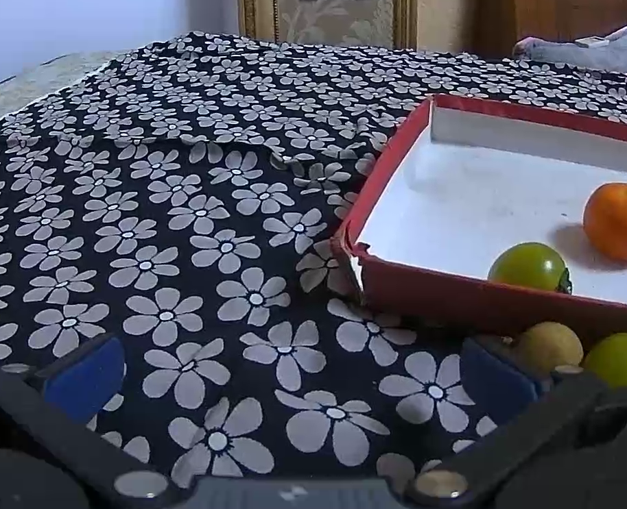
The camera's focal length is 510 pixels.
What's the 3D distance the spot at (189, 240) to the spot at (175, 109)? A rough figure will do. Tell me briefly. About 227 mm.
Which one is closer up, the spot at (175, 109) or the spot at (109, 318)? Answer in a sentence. It's the spot at (109, 318).
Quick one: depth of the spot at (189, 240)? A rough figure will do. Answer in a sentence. It's roughly 261 mm from the lens.
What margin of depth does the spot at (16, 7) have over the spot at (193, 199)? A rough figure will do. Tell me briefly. Looks like 419 mm.
